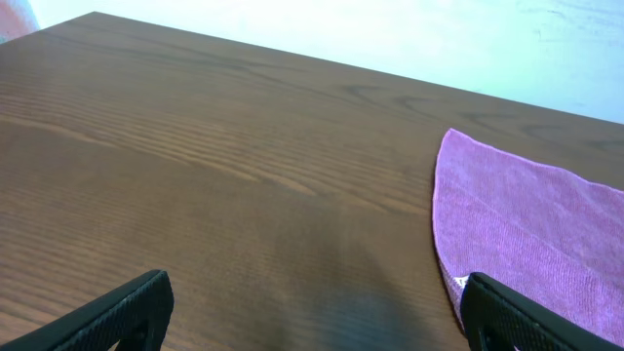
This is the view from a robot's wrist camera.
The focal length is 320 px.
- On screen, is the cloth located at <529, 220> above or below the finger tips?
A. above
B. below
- A
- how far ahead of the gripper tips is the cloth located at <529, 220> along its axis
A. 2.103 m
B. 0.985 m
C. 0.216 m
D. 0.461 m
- C
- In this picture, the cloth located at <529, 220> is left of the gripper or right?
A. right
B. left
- A
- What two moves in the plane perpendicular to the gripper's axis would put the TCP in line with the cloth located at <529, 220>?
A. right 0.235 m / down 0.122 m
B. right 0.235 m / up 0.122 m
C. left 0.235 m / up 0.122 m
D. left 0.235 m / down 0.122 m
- A
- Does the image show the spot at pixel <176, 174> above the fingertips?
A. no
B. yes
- B
